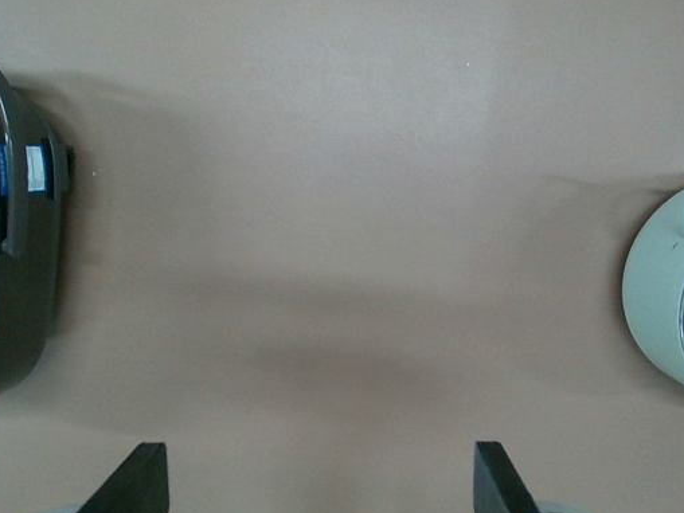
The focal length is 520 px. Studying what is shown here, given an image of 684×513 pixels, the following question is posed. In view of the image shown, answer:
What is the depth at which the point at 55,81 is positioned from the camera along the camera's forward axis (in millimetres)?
590

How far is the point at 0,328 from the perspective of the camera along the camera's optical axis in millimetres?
503

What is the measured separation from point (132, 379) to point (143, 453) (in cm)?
53.7

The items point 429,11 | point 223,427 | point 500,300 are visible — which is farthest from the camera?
point 223,427

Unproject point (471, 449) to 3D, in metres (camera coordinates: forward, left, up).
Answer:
(0.636, -0.159, -0.238)

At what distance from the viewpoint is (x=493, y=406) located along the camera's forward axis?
626 millimetres

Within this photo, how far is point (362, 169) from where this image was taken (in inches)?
23.19

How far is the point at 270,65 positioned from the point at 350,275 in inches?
9.94

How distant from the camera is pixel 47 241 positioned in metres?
0.55

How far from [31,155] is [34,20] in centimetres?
18.8

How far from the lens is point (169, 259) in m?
0.62

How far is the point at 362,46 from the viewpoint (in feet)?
1.86

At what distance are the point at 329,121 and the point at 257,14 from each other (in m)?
0.14

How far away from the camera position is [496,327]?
61.1 cm

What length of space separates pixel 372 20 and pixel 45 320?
49.1cm

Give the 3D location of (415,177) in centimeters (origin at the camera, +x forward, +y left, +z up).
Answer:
(58.8, -8.4, 8.9)

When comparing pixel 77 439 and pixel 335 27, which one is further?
pixel 77 439

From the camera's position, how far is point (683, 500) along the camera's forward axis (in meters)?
0.63

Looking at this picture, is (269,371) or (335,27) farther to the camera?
(269,371)

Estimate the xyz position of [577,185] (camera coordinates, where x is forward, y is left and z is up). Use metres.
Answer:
(0.581, -0.266, 0.080)

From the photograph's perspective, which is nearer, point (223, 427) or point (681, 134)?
point (681, 134)

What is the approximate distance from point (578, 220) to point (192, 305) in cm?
46.0

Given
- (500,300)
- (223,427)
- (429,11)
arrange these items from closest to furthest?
(429,11)
(500,300)
(223,427)
